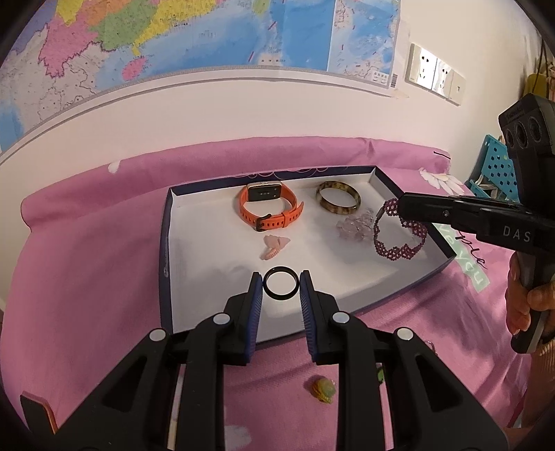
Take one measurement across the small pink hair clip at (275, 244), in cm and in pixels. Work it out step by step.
Real size ~ 2.3 cm
Endpoints: (273, 257), (277, 235)
Size in pixels = sqrt((277 - 273)**2 + (257 - 235)**2) = 22 px
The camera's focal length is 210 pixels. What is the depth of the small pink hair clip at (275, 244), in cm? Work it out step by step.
Distance = focal length * real size / size in pixels = 210 * 2.3 / 22 = 22.0 cm
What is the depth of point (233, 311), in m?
0.088
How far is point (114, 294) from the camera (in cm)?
15.1
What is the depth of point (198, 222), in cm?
22.4
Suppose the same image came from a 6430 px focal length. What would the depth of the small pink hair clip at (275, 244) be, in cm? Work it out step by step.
Distance = focal length * real size / size in pixels = 6430 * 2.3 / 22 = 672.2 cm
